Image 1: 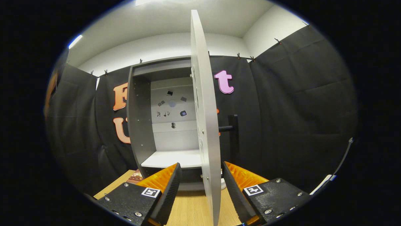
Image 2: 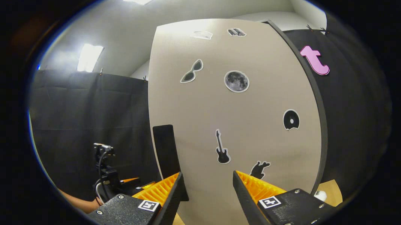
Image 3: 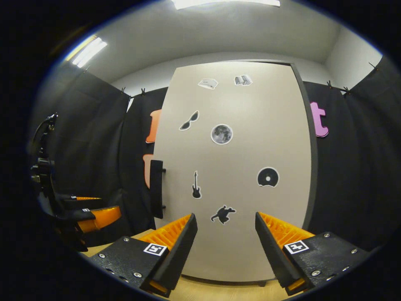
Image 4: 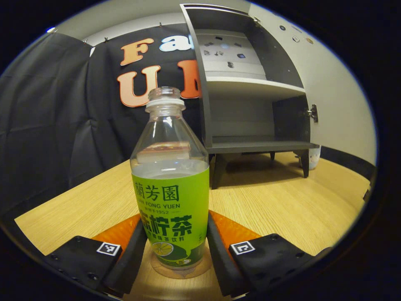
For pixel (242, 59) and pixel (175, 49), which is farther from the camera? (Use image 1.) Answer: pixel (175, 49)
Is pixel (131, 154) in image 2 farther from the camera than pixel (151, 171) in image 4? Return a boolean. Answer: True
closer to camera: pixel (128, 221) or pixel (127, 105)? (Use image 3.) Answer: pixel (128, 221)
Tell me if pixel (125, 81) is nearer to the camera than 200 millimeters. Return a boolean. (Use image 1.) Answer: False
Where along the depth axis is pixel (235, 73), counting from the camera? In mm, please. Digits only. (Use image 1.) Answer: 406
